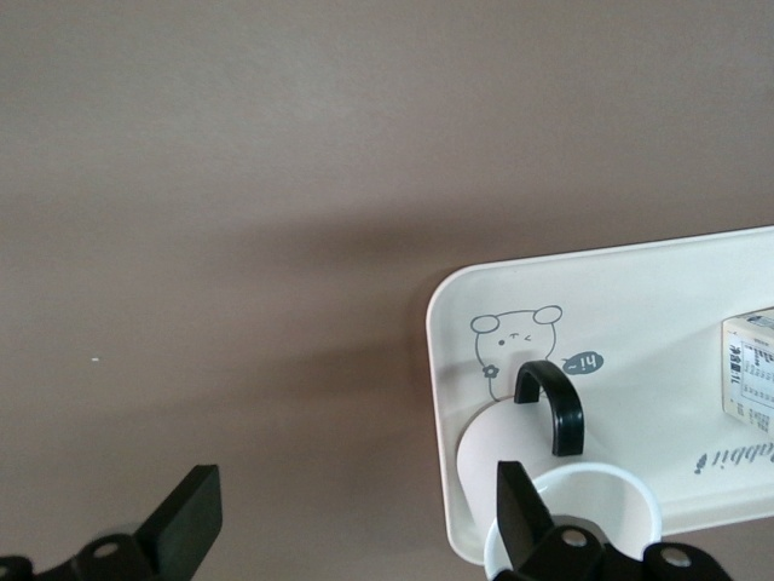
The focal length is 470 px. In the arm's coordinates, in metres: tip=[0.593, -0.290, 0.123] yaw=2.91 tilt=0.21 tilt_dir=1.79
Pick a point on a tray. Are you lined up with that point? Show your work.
Tray: pixel (627, 317)
Where the gripper would land: (354, 339)
Error right in the image ≈ 0.178 m
Error up in the image ≈ 0.005 m
Image right, in the arm's axes = (cos(yaw), sin(yaw)) = (cos(2.91), sin(2.91)) = (-0.973, 0.230)
Image up, in the arm's axes = (-sin(yaw), cos(yaw)) = (-0.230, -0.973)
Move = error right · image right + error up · image up = 0.178 · (-0.973, 0.230) + 0.005 · (-0.230, -0.973) = (-0.174, 0.036) m
New position = tip + move = (0.593, -0.290) + (-0.174, 0.036) = (0.419, -0.254) m
Length of the move = √((-0.174)² + 0.036²) = 0.178 m
Lined up (within 0.02 m)? 0.178 ≥ 0.02, so no
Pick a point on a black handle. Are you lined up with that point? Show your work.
Black handle: pixel (536, 374)
Where the gripper would land: (354, 339)
Error right in the image ≈ 0.099 m
Error up in the image ≈ -0.010 m
Image right, in the arm's axes = (cos(yaw), sin(yaw)) = (cos(2.91), sin(2.91)) = (-0.973, 0.230)
Image up, in the arm's axes = (-sin(yaw), cos(yaw)) = (-0.230, -0.973)
Move = error right · image right + error up · image up = 0.099 · (-0.973, 0.230) + (-0.010) · (-0.230, -0.973) = (-0.094, 0.033) m
New position = tip + move = (0.593, -0.290) + (-0.094, 0.033) = (0.499, -0.257) m
Length of the move = √((-0.094)² + 0.033²) = 0.100 m
Lined up (within 0.02 m)? 0.100 ≥ 0.02, so no
